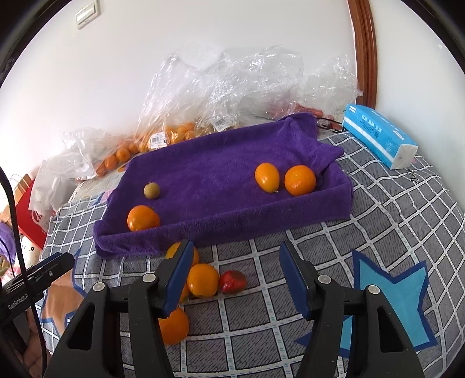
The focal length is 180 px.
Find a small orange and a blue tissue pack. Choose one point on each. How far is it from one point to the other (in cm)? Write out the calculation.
Small orange: pixel (299, 179), depth ≈ 20.4 cm
Blue tissue pack: pixel (385, 139), depth ≈ 21.3 cm
Difference across the image ≈ 19.3 cm
Depth difference = 21.3 - 20.4 = 0.9 cm
Distance = sqrt(difference across the image^2 + depth difference^2) = sqrt(19.3^2 + 0.9^2) = 19.3 cm
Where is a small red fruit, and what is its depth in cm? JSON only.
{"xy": [233, 281], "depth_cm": 14.5}
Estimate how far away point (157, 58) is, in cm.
32.8
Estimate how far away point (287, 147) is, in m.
0.30
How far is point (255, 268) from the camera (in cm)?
16.8
